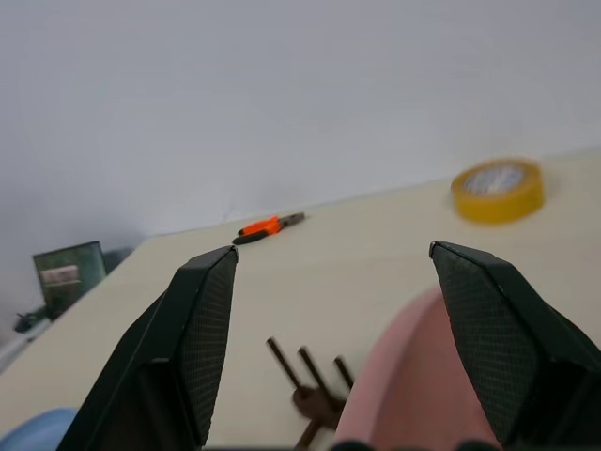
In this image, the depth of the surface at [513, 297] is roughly 7.0 cm.
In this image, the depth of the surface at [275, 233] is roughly 68.0 cm.
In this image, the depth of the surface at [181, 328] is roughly 6.4 cm.
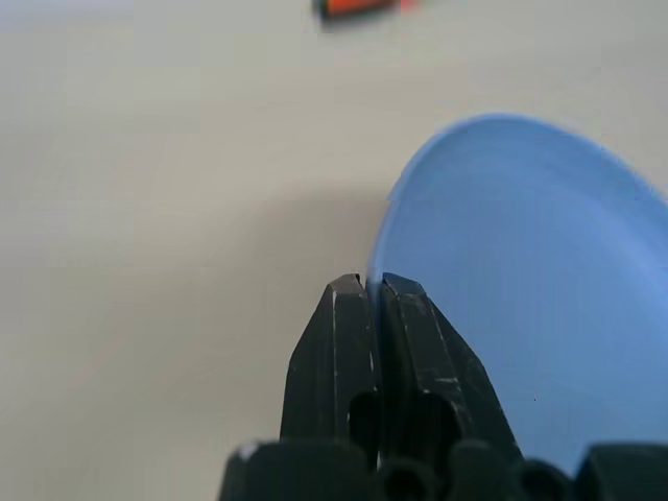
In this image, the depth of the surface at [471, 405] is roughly 6.2 cm.
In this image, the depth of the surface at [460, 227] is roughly 14.5 cm.
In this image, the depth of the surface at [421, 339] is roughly 7.0 cm.
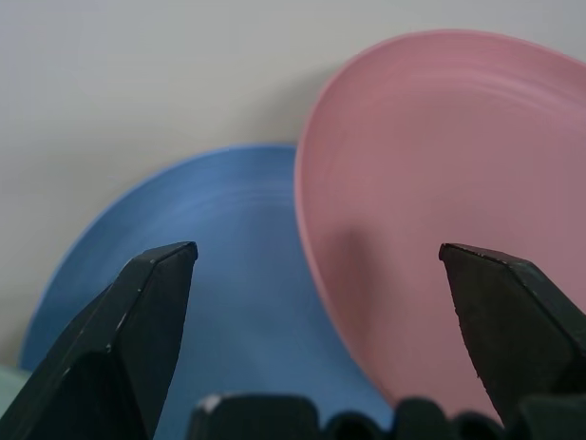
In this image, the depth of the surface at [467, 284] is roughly 9.2 cm.
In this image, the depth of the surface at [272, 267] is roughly 15.9 cm.
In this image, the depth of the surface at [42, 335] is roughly 13.8 cm.
